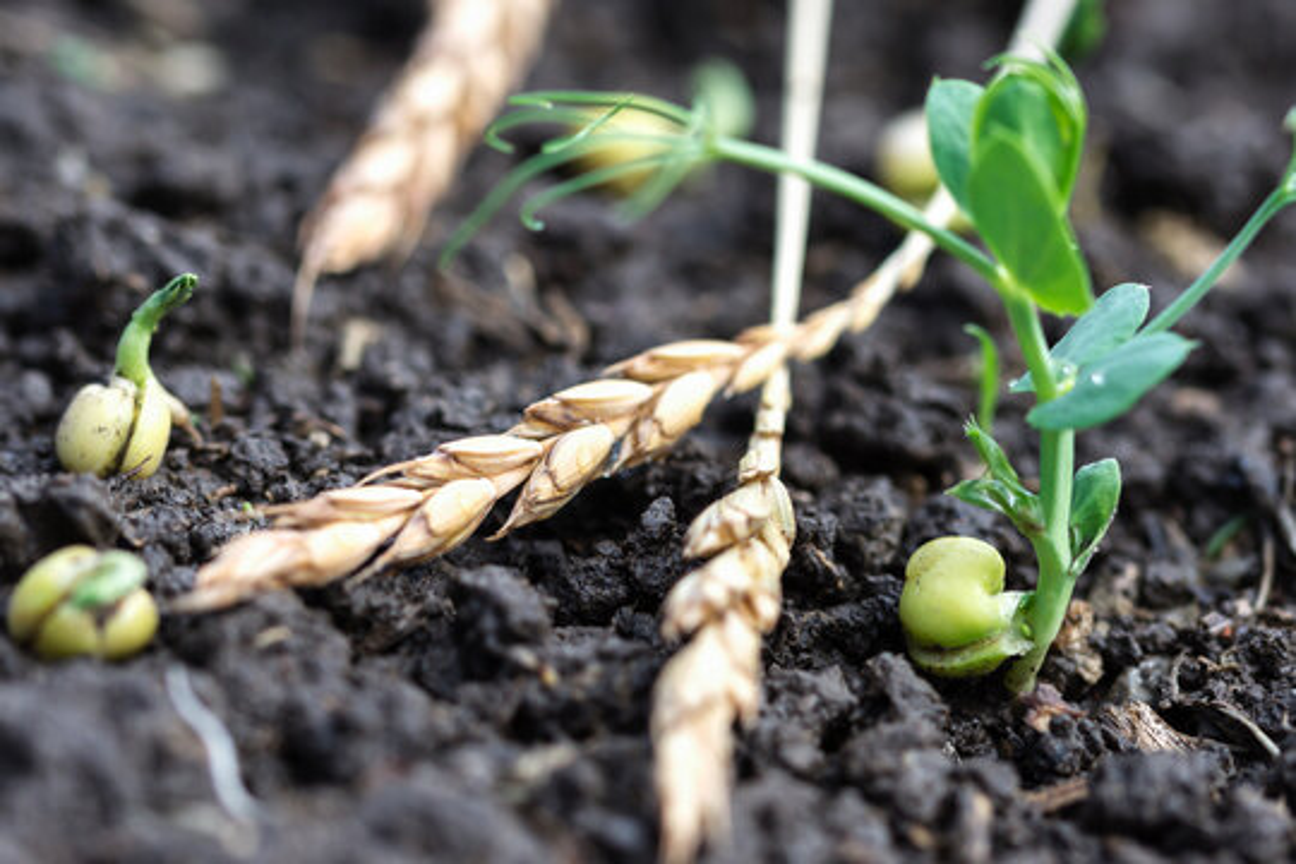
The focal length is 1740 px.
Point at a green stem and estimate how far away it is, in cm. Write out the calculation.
Position in the image: (1050, 502)
Edge pixels: (1011, 286), (1030, 690)
Size in pixels = √((1030 - 1011)² + (690 - 286)²) = 404 px
Real size ≈ 3.2 cm
Depth = focal length · real size / size in pixels = 1740 · 3.2 / 404 = 13.8 cm
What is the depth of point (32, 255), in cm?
19.2
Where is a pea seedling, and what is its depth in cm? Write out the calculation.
Position in the image: (126, 402)
Edge pixels: (94, 474), (183, 274)
Size in pixels = √((183 - 94)² + (474 - 274)²) = 219 px
Real size ≈ 1.8 cm
Depth = focal length · real size / size in pixels = 1740 · 1.8 / 219 = 14.3 cm
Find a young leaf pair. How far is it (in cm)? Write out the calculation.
Position in the image: (1018, 174)
Edge pixels: (999, 61), (1057, 313)
Size in pixels = √((1057 - 999)² + (313 - 61)²) = 259 px
Real size ≈ 1.9 cm
Depth = focal length · real size / size in pixels = 1740 · 1.9 / 259 = 12.8 cm
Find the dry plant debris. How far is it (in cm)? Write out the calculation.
Position in the image: (526, 459)
Edge pixels: (181, 603), (922, 258)
Size in pixels = √((922 - 181)² + (603 - 258)²) = 817 px
Real size ≈ 6.7 cm
Depth = focal length · real size / size in pixels = 1740 · 6.7 / 817 = 14.3 cm
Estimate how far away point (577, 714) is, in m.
0.13
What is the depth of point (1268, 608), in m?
0.16
